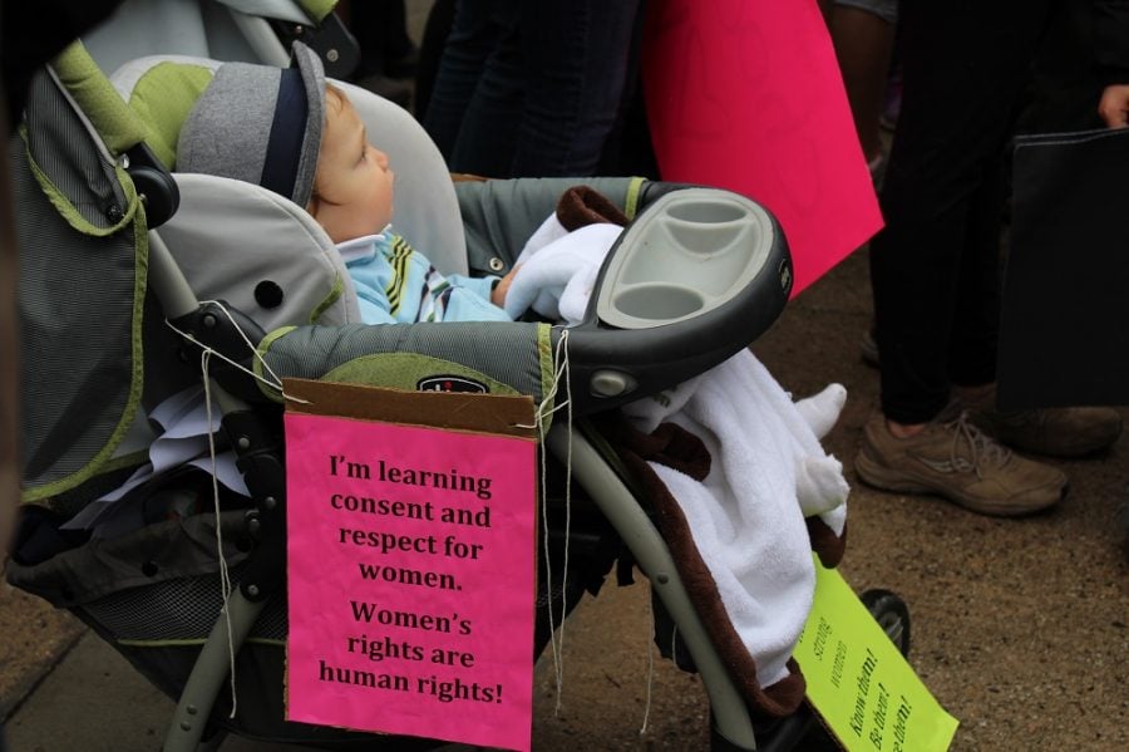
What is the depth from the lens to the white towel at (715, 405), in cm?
215.5
